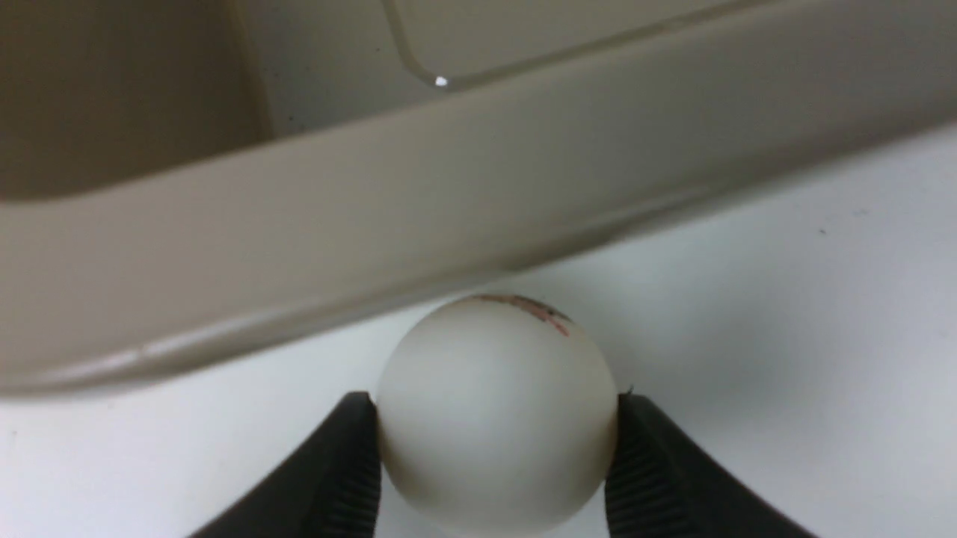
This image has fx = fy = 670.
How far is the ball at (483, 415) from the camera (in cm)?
10.5
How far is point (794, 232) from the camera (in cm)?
15.0
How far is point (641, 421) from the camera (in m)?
0.104
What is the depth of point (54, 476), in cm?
13.3
